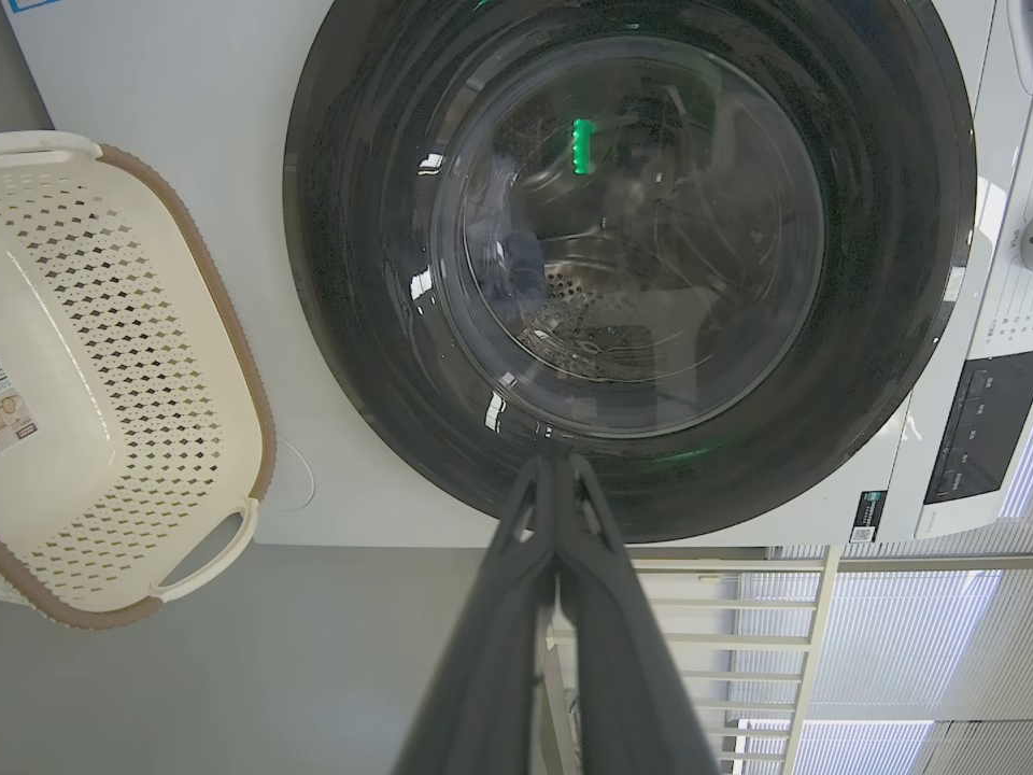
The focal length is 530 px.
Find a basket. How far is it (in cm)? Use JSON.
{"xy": [81, 437], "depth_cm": 42.4}
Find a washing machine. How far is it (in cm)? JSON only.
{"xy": [636, 233], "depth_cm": 41.4}
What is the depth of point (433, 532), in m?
0.55
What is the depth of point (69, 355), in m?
0.42
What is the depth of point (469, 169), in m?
0.40
